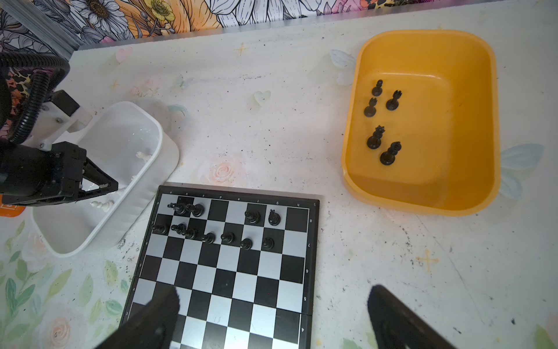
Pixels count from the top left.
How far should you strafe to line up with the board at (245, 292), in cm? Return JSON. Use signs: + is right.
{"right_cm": -3.7}
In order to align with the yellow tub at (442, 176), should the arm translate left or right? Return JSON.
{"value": "right"}
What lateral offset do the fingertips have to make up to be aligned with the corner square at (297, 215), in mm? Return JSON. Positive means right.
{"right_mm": 38}
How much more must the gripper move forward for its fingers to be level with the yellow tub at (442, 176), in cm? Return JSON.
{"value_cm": 18.8}
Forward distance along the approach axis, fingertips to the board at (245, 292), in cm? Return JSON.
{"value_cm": 11.9}
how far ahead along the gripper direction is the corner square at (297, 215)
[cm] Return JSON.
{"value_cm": 17.7}
